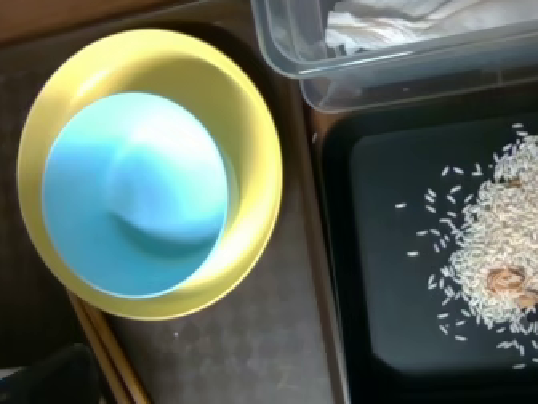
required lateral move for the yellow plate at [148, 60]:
Left
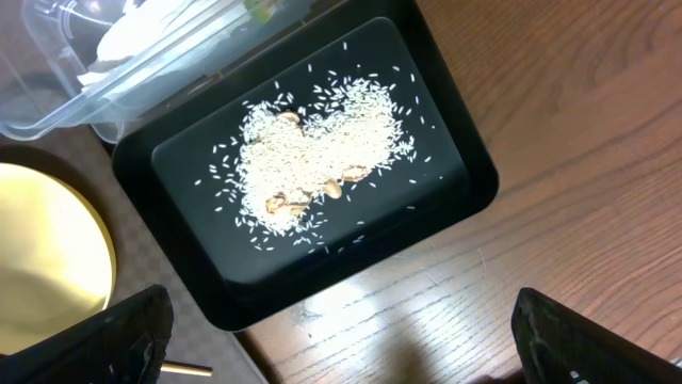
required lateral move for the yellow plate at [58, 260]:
Left
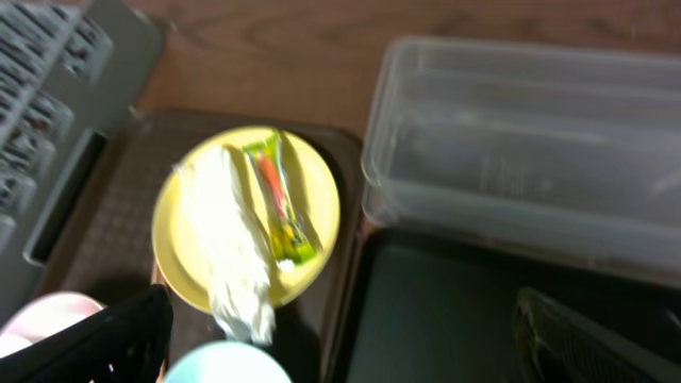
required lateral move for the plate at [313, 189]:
Left
